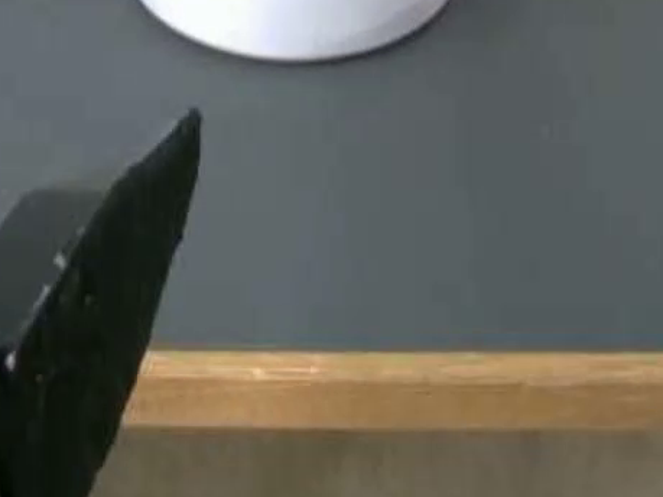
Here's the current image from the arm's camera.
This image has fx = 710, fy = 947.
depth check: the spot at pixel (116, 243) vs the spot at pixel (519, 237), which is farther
the spot at pixel (519, 237)
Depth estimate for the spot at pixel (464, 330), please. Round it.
That's 25 cm.
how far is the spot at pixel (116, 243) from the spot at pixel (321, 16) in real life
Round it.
23 cm or so.
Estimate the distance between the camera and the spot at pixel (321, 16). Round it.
Depth: 32 cm.
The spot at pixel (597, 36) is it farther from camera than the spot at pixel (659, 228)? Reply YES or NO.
YES
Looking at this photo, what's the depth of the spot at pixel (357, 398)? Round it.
25 cm or so.
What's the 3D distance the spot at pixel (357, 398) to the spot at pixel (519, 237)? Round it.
I get 8 cm.
